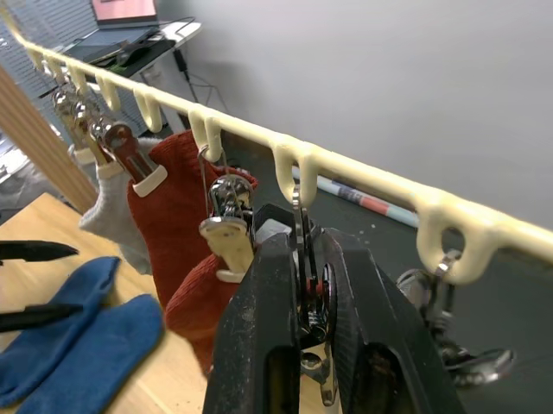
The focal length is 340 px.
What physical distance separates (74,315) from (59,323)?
25mm

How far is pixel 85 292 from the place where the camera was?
40.7cm

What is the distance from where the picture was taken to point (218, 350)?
6.0 centimetres

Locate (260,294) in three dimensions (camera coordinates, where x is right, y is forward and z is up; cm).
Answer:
(-0.3, 6.7, -1.8)

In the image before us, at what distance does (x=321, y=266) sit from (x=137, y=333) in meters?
0.338

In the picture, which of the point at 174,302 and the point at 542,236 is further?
the point at 174,302

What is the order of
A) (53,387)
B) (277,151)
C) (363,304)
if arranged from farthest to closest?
(53,387), (277,151), (363,304)

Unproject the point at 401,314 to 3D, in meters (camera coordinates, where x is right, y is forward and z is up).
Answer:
(0.024, 0.064, -0.021)

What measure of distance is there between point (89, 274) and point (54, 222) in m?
0.177

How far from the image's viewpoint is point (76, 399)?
31.9cm

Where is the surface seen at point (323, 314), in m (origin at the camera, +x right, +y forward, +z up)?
(0.011, 0.079, -0.026)

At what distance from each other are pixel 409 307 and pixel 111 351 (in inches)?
14.55

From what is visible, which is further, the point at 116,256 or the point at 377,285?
the point at 116,256

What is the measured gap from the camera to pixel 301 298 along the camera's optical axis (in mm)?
83

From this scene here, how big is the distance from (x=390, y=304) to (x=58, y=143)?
506 millimetres

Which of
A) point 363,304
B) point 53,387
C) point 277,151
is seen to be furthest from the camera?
point 53,387

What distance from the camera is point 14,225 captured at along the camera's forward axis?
557mm

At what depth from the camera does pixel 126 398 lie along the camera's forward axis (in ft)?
1.064

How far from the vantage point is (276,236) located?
88mm

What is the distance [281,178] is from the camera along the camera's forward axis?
0.109 metres

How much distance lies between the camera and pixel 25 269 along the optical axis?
1.584 feet

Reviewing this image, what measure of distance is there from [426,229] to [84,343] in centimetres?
40.1

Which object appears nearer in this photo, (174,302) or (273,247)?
(273,247)
